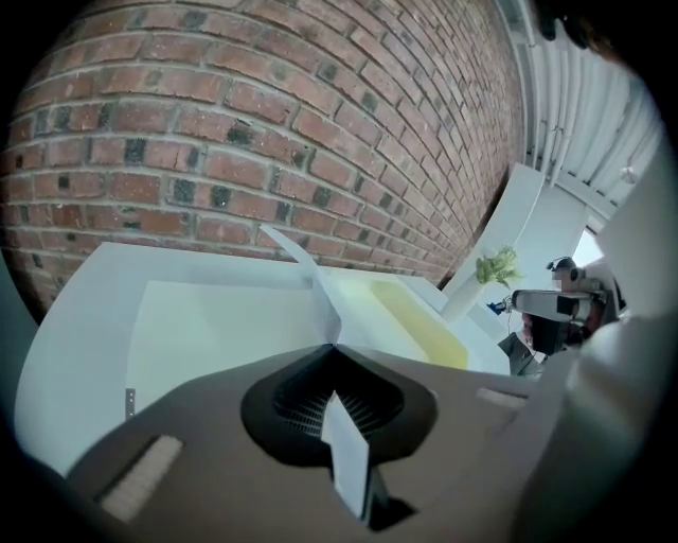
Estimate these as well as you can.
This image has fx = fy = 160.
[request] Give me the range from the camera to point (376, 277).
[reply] 0.409m
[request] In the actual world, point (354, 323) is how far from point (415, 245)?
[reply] 0.528m
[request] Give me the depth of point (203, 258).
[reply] 0.255m
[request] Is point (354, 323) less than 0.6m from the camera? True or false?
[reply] true
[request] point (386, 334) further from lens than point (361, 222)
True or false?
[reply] false
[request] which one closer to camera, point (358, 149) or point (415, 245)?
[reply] point (358, 149)
